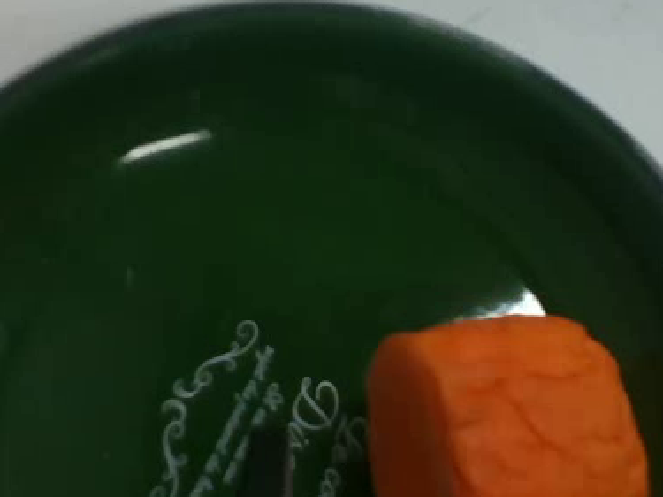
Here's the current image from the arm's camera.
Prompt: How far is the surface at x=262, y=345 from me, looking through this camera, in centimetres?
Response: 28.0

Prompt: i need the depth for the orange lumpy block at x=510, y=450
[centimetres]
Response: 21.8

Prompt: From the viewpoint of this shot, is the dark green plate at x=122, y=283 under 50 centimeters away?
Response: Yes.

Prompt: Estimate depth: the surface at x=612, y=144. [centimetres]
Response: 27.8

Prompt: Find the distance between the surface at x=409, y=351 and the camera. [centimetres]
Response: 23.3

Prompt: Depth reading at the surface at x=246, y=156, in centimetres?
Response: 29.6

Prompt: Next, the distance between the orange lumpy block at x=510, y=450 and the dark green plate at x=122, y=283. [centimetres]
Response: 11.6

